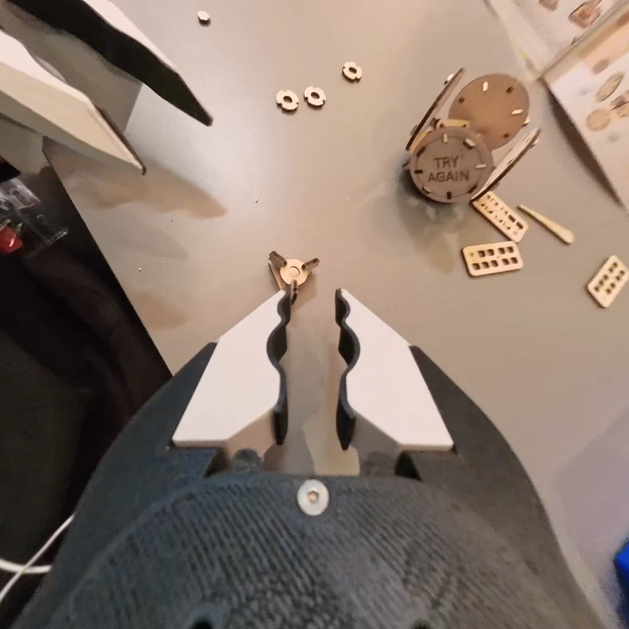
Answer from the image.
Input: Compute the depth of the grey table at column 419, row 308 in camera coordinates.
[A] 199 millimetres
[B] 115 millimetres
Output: A
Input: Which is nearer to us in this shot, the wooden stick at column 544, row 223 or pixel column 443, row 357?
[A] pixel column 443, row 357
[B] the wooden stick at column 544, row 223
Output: A
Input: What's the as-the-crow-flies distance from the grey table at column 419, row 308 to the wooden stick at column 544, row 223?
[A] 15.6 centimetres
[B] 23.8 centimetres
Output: A
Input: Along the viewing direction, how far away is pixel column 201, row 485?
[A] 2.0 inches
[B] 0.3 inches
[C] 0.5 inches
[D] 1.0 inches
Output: A
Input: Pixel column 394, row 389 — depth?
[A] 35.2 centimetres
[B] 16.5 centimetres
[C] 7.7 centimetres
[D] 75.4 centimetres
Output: C
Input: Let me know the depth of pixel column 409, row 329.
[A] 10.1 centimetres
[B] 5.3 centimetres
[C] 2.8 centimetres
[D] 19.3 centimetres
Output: D
